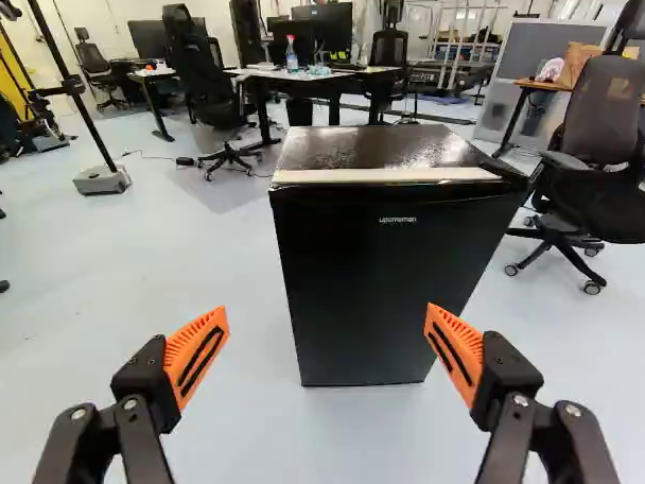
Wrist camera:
Prompt: Kindly provide the distance between the black fridge near <385, 278> and the pale strip near <385, 176>.
[a] 36.1 cm [b] 56.3 cm [c] 23.2 cm [d] 14.9 cm
Response: c

Prompt: Okay, the black fridge near <385, 278> versus the pale strip near <385, 176>: which one's closer to the camera?
[a] the black fridge [b] the pale strip
Response: b

Prompt: Which lies at a shorter distance from the camera: the surface at <119, 326> or the surface at <442, 88>?
[a] the surface at <442, 88> [b] the surface at <119, 326>
Response: b

